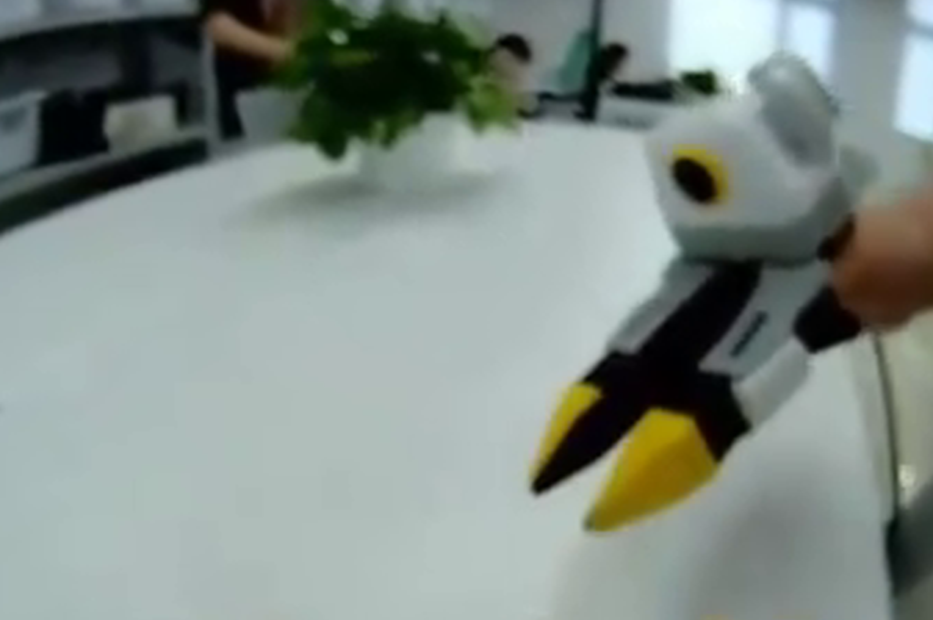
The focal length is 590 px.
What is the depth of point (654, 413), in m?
0.201
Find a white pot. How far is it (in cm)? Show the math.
Pixel: (427, 153)
Edges: (365, 180), (460, 140)
Span in the image = sqrt((460 - 365)**2 + (180 - 140)**2) = 103 px
Actual span ~ 15.1 cm
Depth = focal length * actual span / span in the image = 590 * 15.1 / 103 = 86.5 cm
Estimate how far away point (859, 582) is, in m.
0.247
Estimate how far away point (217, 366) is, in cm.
40.7
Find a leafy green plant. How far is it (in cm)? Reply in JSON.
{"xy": [386, 70], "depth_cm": 68.8}
